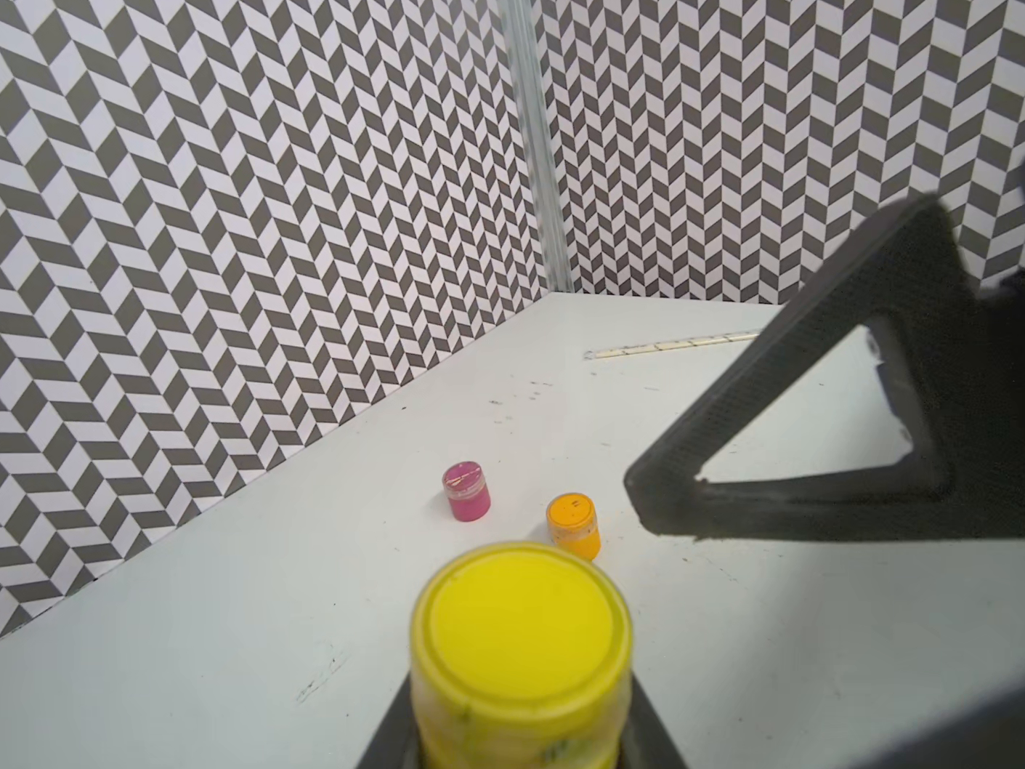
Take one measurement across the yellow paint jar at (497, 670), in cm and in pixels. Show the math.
Real size ≈ 2.9 cm
Edges: (411, 670), (631, 670)
Apparent size = 631 − 411 = 220 px
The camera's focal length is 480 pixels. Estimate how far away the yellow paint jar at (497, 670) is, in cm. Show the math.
Distance = focal length × real size / apparent size = 480 × 2.9 / 220 = 6.3 cm
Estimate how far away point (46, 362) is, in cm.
41.5
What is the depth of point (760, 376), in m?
0.101
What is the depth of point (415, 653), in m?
0.066
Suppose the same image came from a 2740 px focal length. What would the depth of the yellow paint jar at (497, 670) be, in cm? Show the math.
Distance = focal length × real size / apparent size = 2740 × 2.9 / 220 = 36.1 cm
